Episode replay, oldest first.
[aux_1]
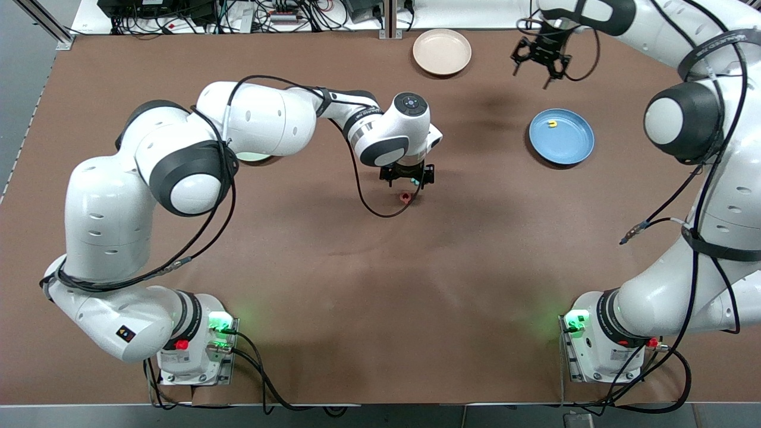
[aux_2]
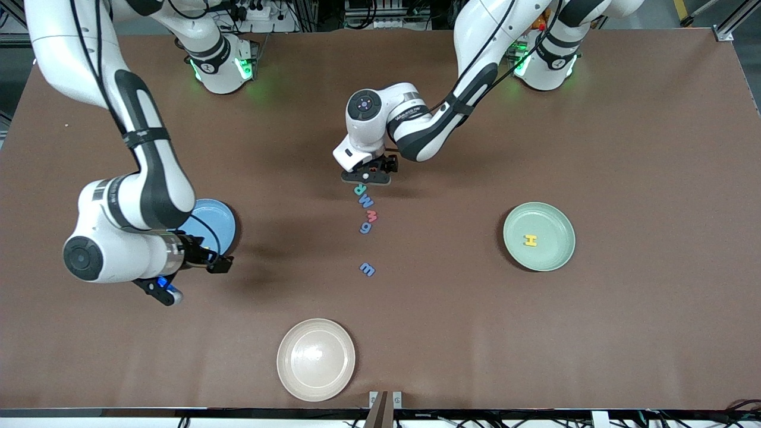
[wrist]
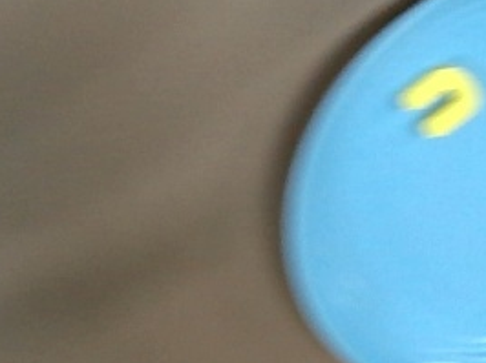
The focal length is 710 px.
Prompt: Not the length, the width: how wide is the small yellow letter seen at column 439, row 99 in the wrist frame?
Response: Approximately 2.2 cm.

